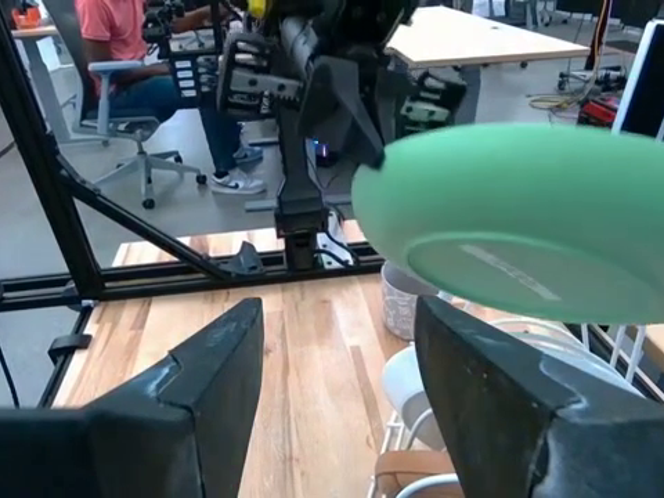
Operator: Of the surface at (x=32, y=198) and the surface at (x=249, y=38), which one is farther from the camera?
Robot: The surface at (x=32, y=198), I'd say.
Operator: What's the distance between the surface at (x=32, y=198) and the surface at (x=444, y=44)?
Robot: 254 cm
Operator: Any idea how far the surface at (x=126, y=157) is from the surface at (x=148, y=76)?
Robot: My estimate is 127 cm.
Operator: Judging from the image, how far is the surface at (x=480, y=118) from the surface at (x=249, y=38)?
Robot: Somewhere around 346 cm.
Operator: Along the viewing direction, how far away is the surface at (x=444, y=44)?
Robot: The surface at (x=444, y=44) sits about 220 cm away.
